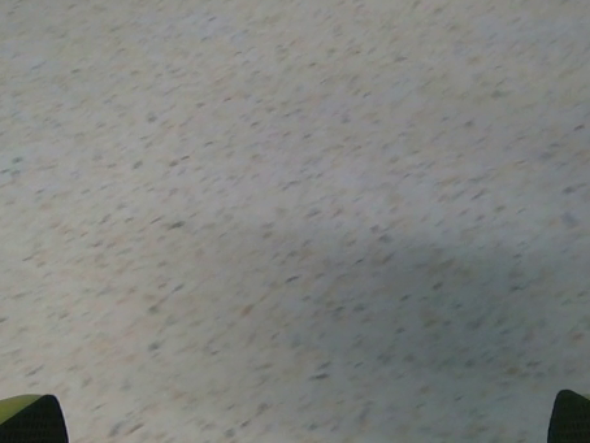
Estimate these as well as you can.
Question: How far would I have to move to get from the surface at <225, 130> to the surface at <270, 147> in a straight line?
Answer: About 2.9 centimetres, straight-line.

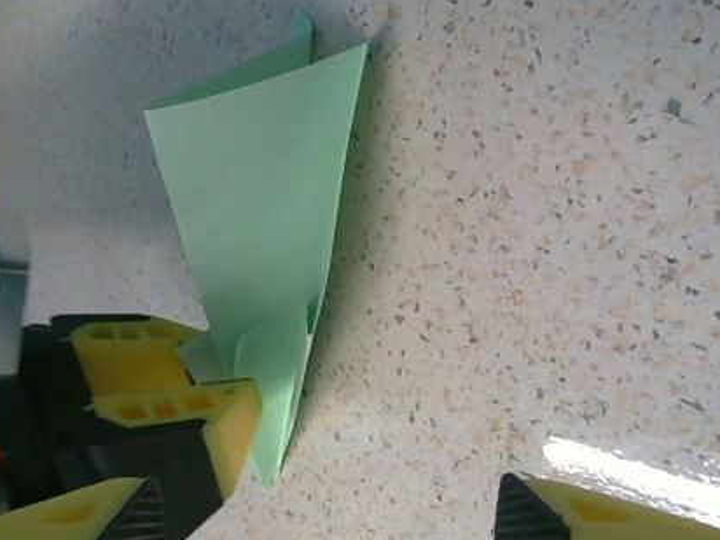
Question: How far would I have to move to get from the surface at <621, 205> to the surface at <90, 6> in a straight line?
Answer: About 36.3 centimetres, straight-line.

